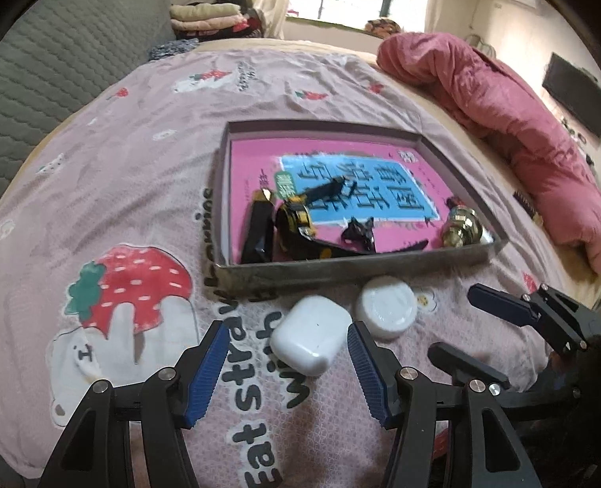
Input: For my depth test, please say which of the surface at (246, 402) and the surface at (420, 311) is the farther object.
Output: surface at (420, 311)
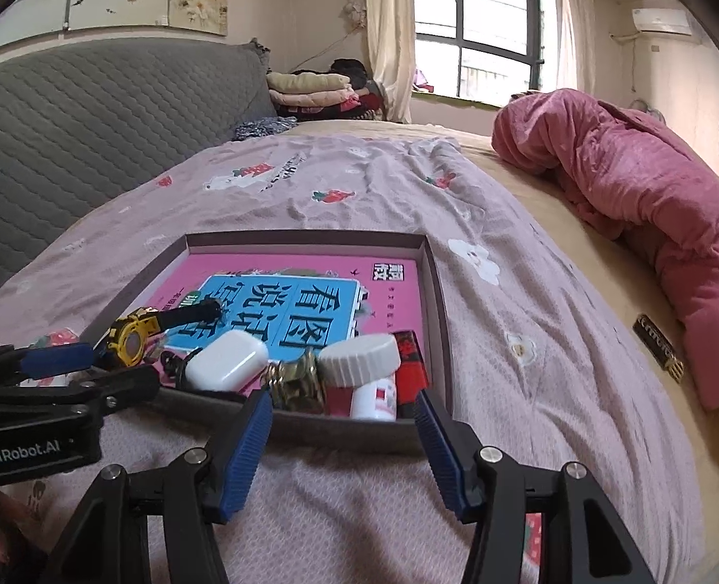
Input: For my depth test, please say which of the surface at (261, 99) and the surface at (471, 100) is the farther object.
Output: surface at (471, 100)
